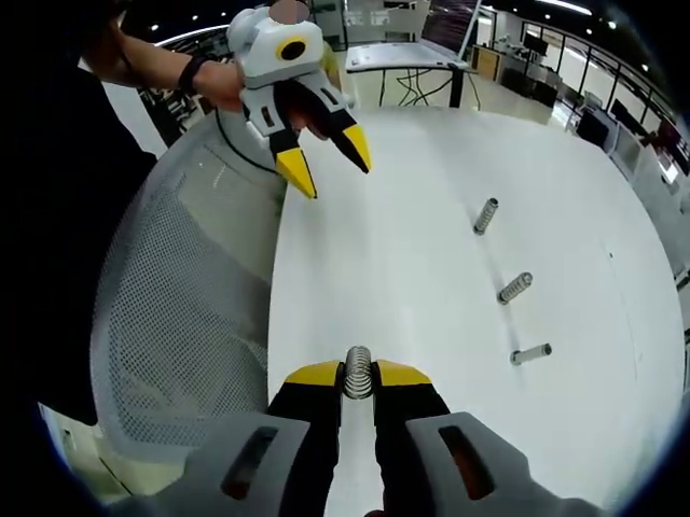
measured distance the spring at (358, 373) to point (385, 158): 35 centimeters
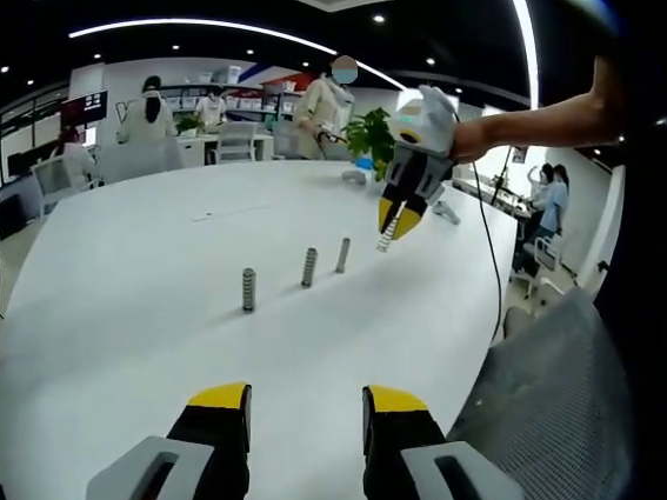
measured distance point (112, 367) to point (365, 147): 95 centimeters
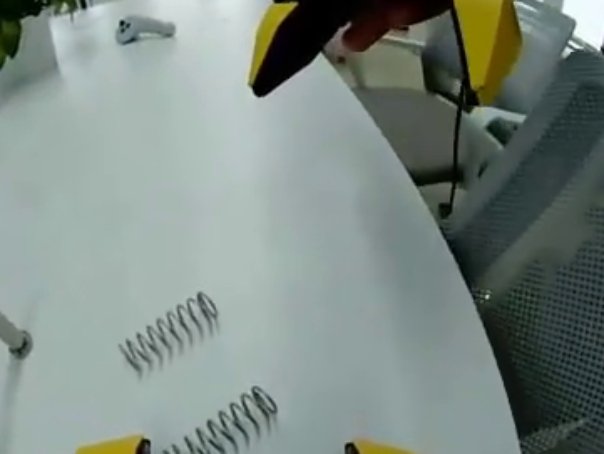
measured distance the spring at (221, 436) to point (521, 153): 23 centimeters
